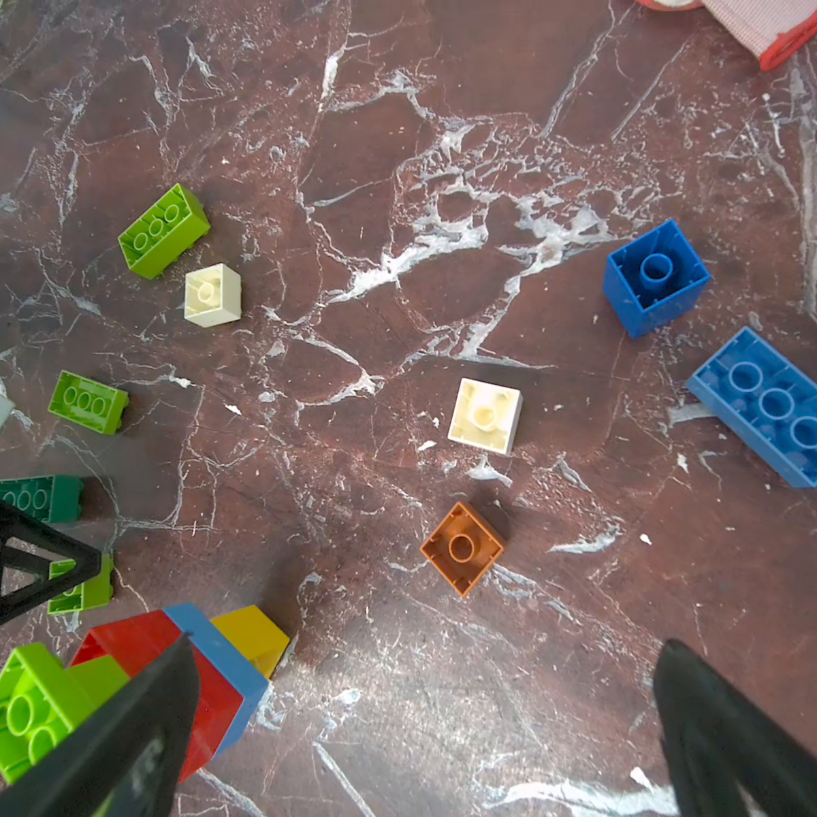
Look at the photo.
How far does the green top brick @ (x=172, y=225) sit to either side of the jaws?
19.1cm to the left
How far does the small cream brick @ (x=213, y=284) sit to either side of the jaws?
14.8cm to the left
From the hand camera, give the small cream brick @ (x=213, y=284)'s vertical offset from the gripper centerline.
1.3cm up
how far is the green top brick @ (x=172, y=225) in front of gripper along the direction its pointing
29.8cm
